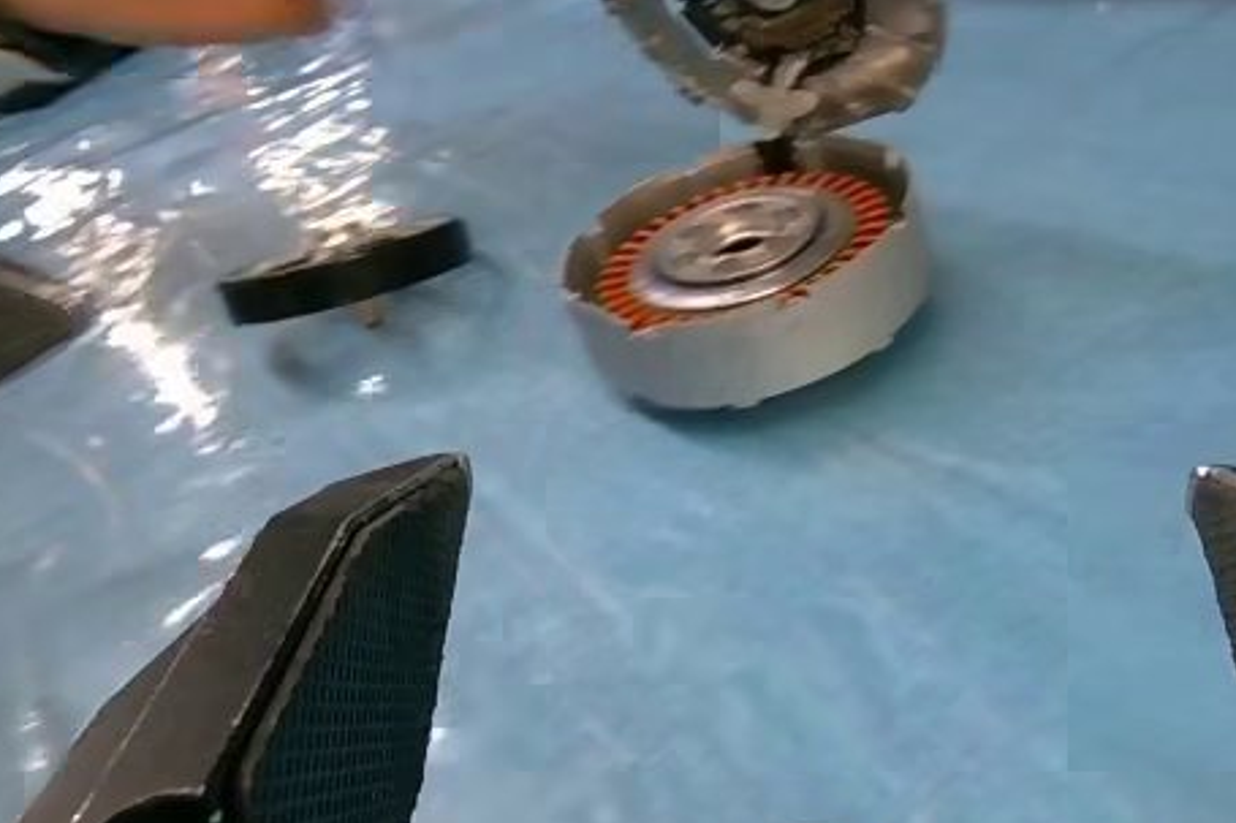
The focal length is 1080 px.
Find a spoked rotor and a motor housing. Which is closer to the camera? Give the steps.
Spoked rotor: at (349, 264), depth ≈ 34.9 cm
Motor housing: at (748, 281), depth ≈ 26.6 cm
Depths: 26.6 < 34.9
Closer: motor housing
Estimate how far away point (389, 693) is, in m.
0.081
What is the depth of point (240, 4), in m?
0.363
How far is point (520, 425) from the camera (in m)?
0.289
